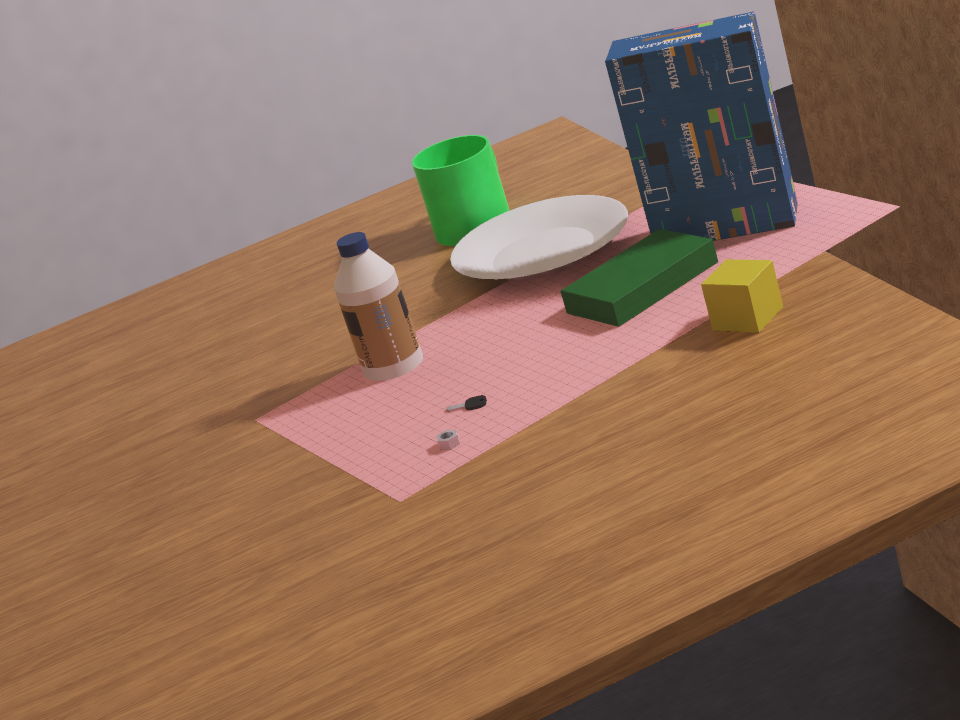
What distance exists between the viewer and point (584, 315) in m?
1.967

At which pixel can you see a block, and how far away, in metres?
(742, 295), 1.824 metres

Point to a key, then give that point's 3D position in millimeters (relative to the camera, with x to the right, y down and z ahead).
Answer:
[469, 404], at (-10, 43, 1865)

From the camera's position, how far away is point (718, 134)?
199.0 centimetres

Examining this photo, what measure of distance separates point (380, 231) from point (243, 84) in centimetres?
241.7

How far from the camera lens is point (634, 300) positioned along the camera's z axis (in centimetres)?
193.5

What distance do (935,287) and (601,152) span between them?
487 millimetres

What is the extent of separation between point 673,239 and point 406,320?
0.291 metres

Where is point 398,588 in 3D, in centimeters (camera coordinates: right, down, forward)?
(-6.7, 18.9, 161.2)

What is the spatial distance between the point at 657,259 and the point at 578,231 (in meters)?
0.201

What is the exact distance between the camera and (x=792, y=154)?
15.284 ft

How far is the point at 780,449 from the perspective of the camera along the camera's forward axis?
1.638 m

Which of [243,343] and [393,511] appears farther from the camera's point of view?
[243,343]

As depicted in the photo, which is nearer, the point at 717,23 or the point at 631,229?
the point at 717,23

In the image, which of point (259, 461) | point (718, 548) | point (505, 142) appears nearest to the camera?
point (718, 548)

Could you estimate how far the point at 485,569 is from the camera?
1.600 metres

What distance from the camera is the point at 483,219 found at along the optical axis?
2222 mm

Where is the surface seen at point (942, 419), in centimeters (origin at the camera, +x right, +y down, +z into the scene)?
(38.1, 4.9, 160.8)

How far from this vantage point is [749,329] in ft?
6.037
